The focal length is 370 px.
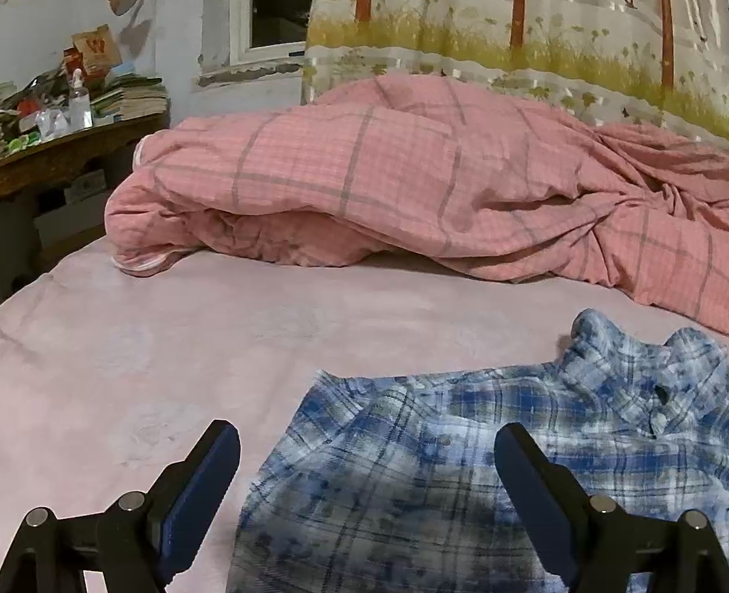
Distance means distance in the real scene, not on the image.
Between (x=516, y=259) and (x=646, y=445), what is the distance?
267mm

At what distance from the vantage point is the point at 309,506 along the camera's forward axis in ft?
0.57

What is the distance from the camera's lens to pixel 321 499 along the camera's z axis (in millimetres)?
178

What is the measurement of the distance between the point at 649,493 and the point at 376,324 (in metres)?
0.27

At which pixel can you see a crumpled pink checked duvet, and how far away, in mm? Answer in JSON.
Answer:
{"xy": [425, 182], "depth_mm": 383}

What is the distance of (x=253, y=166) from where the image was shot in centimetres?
35.4

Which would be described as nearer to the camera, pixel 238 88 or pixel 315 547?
pixel 315 547

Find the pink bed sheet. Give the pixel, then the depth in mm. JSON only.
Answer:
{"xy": [95, 380], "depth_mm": 252}

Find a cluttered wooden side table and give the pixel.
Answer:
[22, 164]

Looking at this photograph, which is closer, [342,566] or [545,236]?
[342,566]

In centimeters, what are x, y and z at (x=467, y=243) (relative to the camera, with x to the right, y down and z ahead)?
(11.3, -6.0, 39.8)

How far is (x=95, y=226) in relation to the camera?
108.9 cm

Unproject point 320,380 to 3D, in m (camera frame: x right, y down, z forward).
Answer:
(-0.031, 0.058, 0.256)

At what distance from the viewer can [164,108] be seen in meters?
1.06

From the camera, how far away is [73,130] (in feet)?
2.54

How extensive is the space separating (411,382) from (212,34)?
1.37 metres

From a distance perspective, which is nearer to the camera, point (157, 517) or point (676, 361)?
point (157, 517)

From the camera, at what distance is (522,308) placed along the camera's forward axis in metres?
0.37

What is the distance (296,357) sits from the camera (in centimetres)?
29.6

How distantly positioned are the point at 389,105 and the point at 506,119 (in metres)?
0.19
